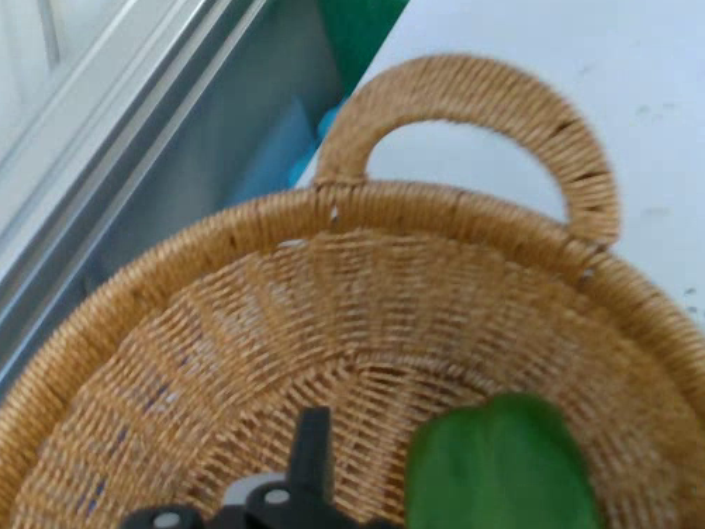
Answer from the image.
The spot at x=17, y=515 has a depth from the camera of 12.2 inches.
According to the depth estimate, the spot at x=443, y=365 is 13.8 inches from the camera.
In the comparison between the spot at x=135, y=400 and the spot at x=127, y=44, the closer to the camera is the spot at x=135, y=400.
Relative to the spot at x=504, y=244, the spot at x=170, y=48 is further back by 7.9 inches.
